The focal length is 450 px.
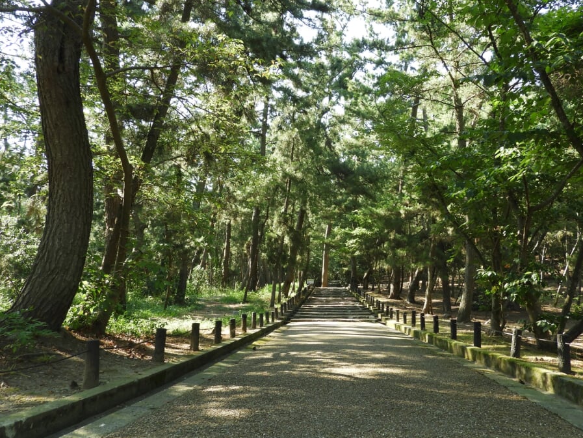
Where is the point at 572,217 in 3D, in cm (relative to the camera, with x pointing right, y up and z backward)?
(671, 3, -1028)

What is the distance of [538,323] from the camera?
7.20 meters

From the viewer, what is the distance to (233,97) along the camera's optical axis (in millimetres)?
10856

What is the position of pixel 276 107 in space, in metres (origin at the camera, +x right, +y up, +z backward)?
(-0.72, 5.57, -22.06)

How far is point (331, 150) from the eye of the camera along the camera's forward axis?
25.3m

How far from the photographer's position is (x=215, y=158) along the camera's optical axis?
437 inches

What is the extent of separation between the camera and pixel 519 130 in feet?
21.5

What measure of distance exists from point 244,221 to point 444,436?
2847 centimetres

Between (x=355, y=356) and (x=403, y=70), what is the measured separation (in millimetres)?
12293

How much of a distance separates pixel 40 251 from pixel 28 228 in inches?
479

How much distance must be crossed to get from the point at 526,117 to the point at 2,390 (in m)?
7.97

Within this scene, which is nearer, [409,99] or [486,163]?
[486,163]

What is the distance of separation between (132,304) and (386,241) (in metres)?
13.2

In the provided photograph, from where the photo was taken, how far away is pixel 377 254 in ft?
105

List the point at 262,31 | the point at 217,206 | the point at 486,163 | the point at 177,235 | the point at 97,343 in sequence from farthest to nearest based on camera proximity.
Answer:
the point at 177,235, the point at 262,31, the point at 217,206, the point at 486,163, the point at 97,343

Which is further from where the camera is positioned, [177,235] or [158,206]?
[177,235]

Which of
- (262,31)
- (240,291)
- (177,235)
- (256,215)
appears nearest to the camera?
(262,31)

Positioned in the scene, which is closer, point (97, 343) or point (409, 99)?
point (97, 343)

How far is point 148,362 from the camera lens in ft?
26.4

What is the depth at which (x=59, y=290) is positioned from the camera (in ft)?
25.1

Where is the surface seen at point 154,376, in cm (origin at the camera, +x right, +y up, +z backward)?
(-208, -239, -709)

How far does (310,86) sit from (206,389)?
19689mm

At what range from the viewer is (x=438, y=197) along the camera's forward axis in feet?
36.1
